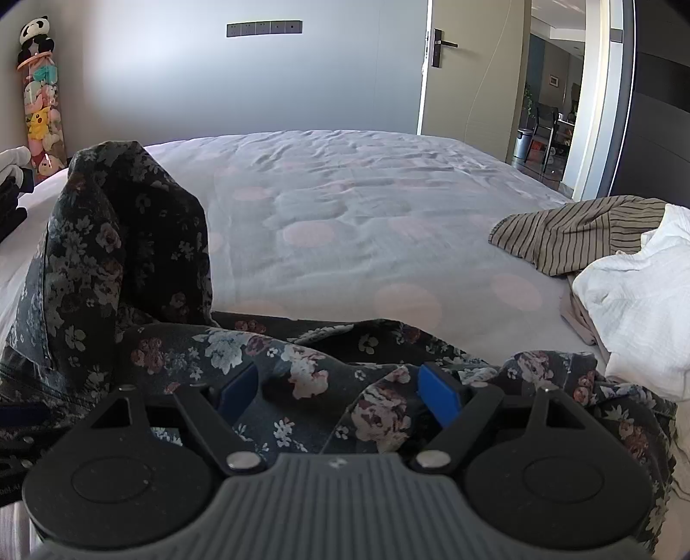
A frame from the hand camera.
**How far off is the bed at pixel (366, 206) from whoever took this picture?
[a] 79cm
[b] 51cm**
b

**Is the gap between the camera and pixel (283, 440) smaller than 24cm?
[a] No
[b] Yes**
b

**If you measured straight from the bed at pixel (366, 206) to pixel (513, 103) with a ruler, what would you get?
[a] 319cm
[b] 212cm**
b

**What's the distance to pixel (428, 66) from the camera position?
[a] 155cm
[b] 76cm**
a

